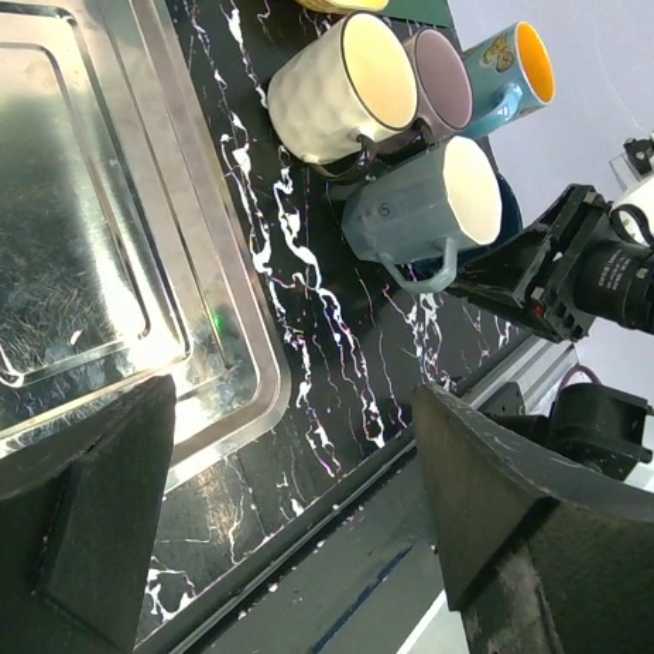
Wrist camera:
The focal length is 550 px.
In camera terms, the target is the mug at column 345, row 95: what left/right, up/down and forward/back move should the handle at column 445, row 276 make to get there? I need it in mm. Count right and up and forward as positive. Format: JSON

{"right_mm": -72, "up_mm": 122, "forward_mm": -16}

Would the mug be too wide for fingers opened to 300 millimeters? Format: JSON

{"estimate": false}

